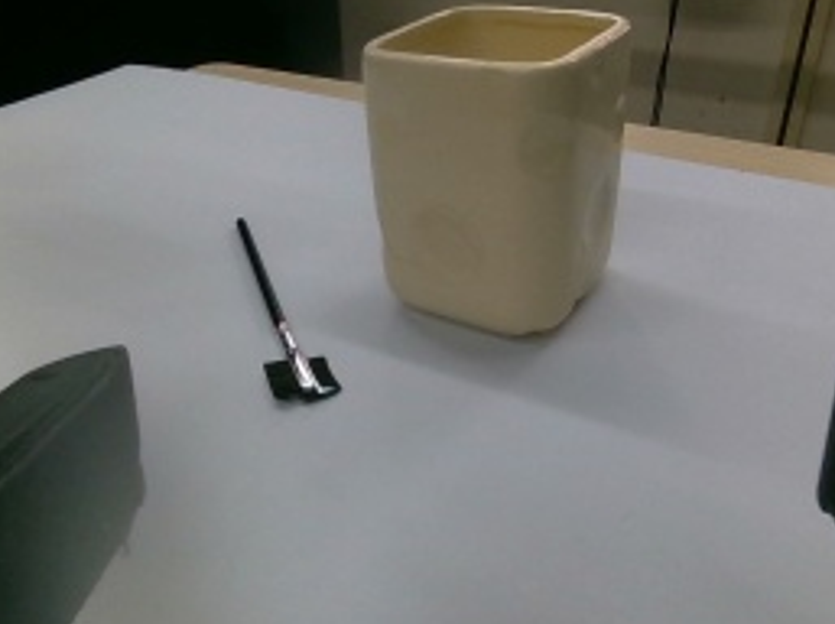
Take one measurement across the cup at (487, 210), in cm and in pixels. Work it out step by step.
True span ≈ 13.5 cm
Edge pixels: (481, 331), (498, 6)
Span in pixels = sqrt((498 - 481)^2 + (331 - 6)^2) = 325 px
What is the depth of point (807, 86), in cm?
130.2
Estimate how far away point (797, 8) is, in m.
1.248
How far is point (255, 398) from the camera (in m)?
0.267
